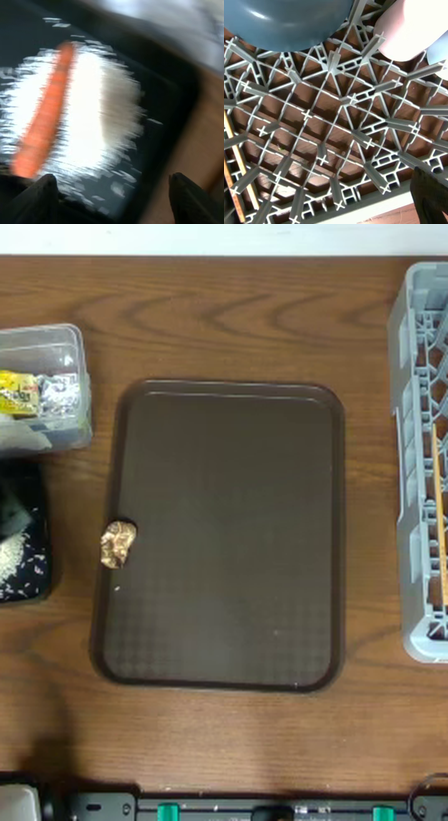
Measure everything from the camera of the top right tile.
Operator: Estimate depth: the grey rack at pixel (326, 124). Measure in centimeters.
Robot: Roughly 31.5 centimeters.
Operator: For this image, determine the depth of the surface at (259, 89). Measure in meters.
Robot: Roughly 0.273 meters.
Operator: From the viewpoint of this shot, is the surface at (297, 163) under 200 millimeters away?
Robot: No.
